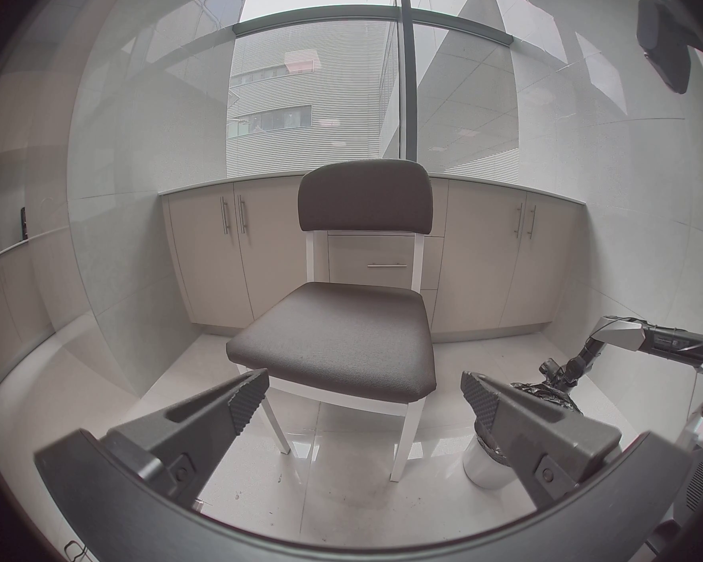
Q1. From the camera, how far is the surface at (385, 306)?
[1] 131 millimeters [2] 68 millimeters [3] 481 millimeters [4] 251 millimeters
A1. 3

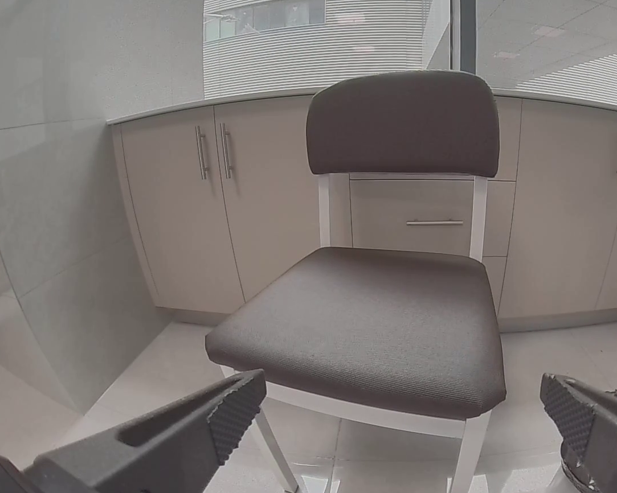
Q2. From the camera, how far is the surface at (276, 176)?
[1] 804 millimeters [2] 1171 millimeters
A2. 1

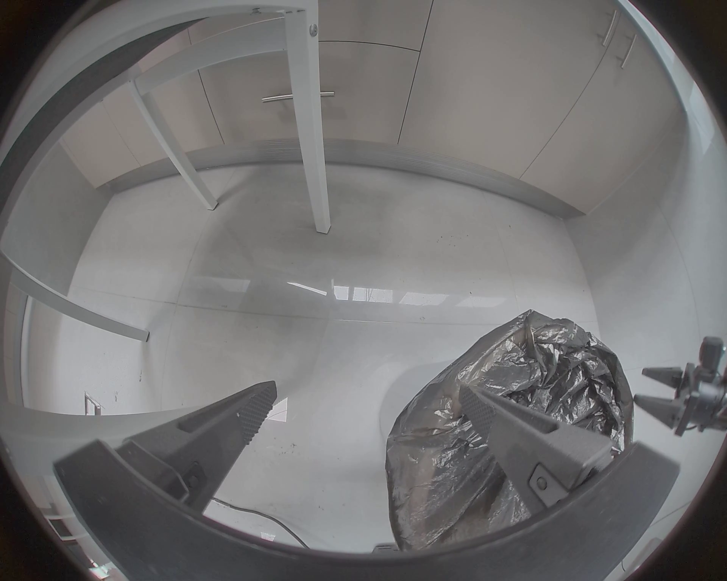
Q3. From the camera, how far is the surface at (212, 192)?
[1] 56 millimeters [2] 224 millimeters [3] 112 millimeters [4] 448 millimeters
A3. 4

